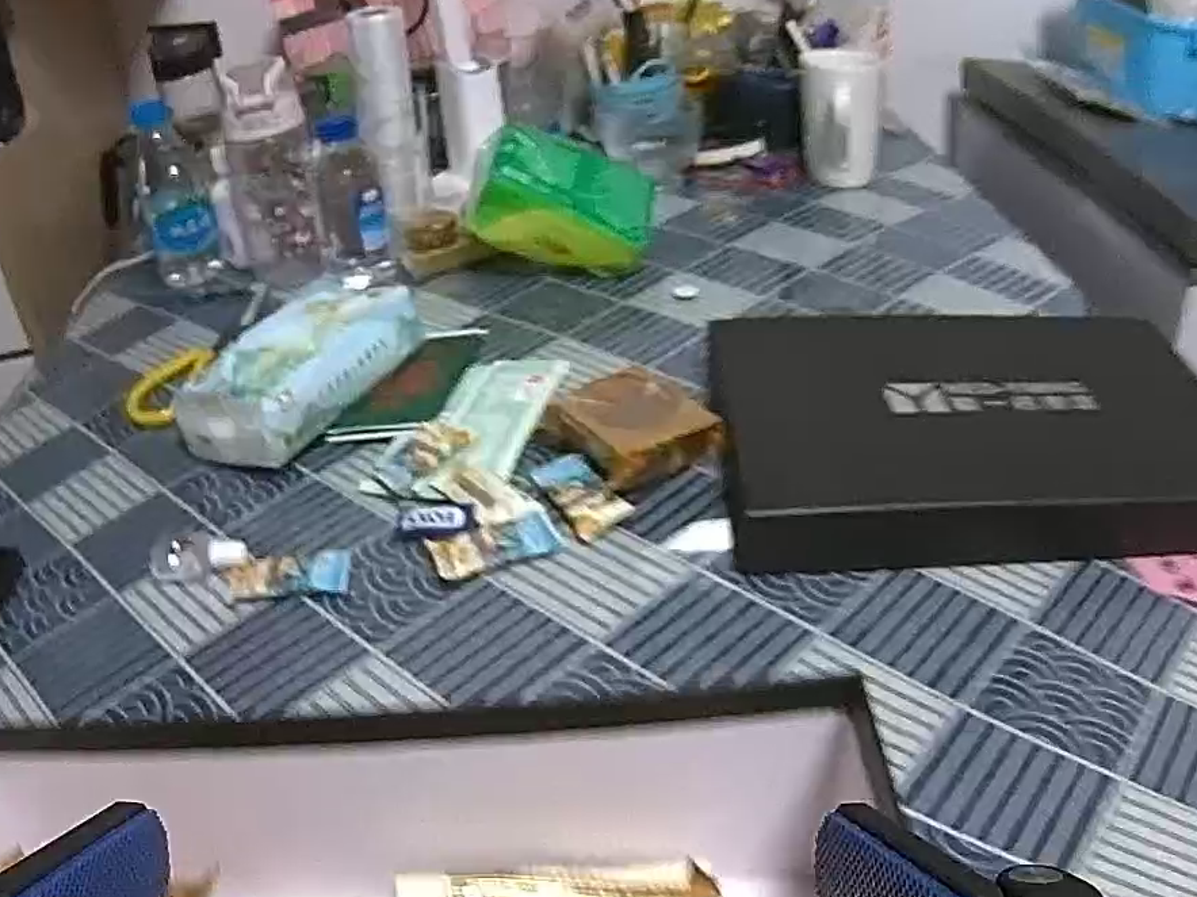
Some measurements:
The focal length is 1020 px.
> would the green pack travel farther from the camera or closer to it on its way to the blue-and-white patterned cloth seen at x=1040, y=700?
Closer.
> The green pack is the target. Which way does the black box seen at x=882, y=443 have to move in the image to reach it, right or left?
Left.
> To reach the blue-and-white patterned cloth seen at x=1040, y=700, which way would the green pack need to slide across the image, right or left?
Right.
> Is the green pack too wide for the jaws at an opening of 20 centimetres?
No.
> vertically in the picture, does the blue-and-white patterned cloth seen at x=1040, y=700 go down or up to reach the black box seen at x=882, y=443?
Up.
